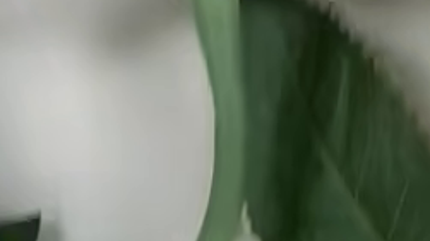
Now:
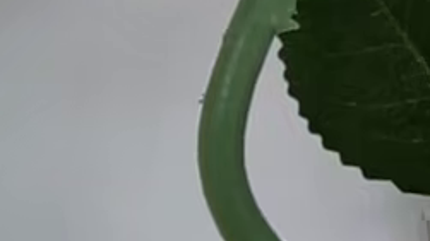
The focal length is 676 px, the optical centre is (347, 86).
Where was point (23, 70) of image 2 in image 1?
out of view
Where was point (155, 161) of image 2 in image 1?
out of view
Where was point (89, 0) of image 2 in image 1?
out of view
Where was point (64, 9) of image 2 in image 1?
out of view
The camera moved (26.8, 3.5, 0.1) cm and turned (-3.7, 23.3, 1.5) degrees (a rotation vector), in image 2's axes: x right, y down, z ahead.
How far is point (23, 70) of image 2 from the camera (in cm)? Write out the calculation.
Match in image 1: out of view, so can't triangulate
Estimated depth ≈ 18.2 cm
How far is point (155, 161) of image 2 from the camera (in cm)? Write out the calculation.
Match in image 1: out of view, so can't triangulate
Estimated depth ≈ 20.0 cm
